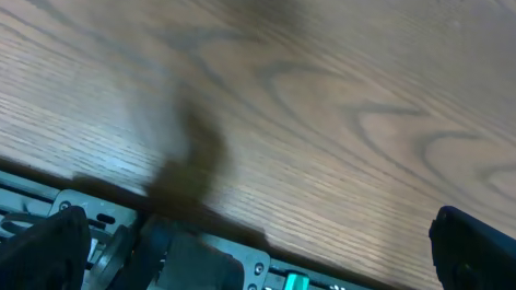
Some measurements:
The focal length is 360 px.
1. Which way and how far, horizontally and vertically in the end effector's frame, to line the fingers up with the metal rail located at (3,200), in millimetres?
left 212 mm, then down 131 mm
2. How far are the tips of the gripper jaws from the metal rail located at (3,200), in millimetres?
295 mm
